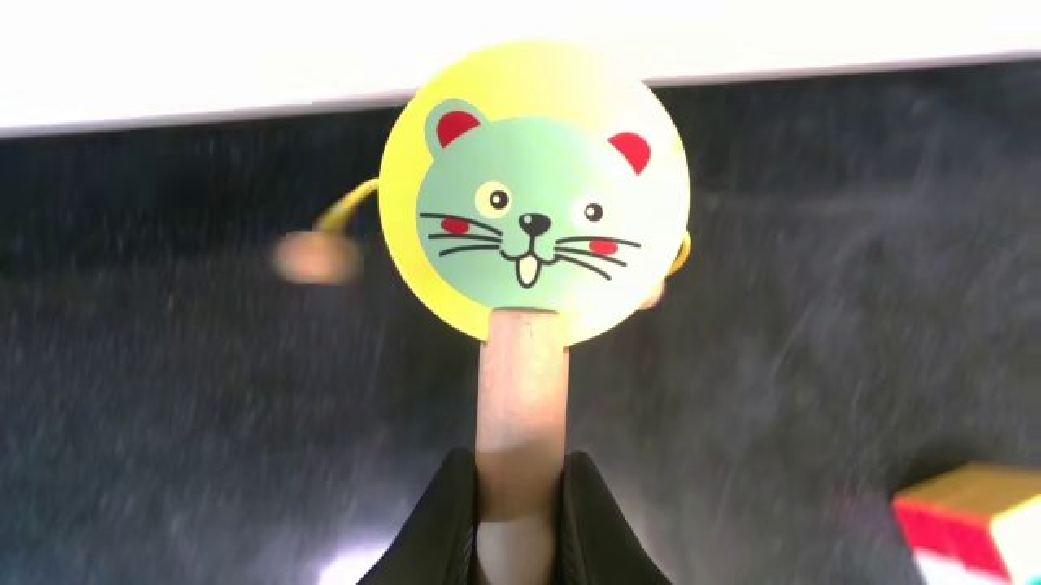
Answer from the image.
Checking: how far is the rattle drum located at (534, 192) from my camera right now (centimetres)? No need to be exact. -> Roughly 8 cm.
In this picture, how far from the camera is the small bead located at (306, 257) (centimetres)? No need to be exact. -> Approximately 25 cm.
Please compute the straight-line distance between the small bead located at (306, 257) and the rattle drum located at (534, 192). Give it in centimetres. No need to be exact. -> Close to 20 cm.
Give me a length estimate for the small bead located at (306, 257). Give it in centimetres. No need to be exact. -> Probably 4 cm.
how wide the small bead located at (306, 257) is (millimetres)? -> Probably around 24 mm.
